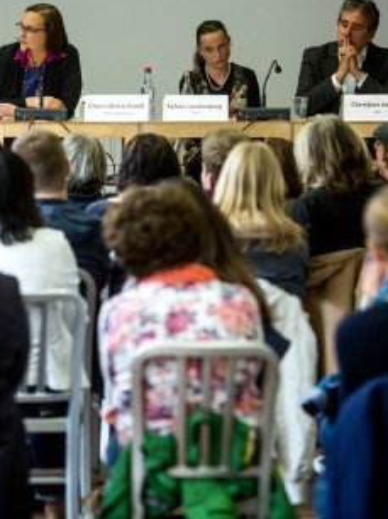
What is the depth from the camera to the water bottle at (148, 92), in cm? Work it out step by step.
Edge pixels: (144, 65), (151, 119)
True size across the line of sight: about 25.0 cm
Apparent size = sqrt((151 - 144)^2 + (119 - 65)^2) = 54 px
Focal length: about 2690 px
Depth = focal length * true size / apparent size = 2690 * 25.0 / 54 = 1245.4 cm
